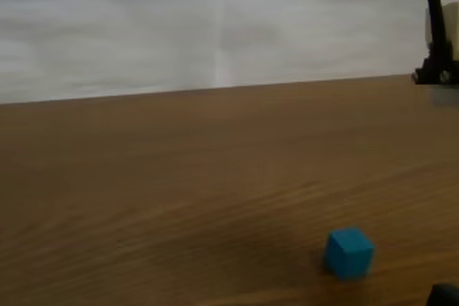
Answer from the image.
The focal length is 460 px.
A grasp on the blue cube requires a jaw opening of about 0.037 m.
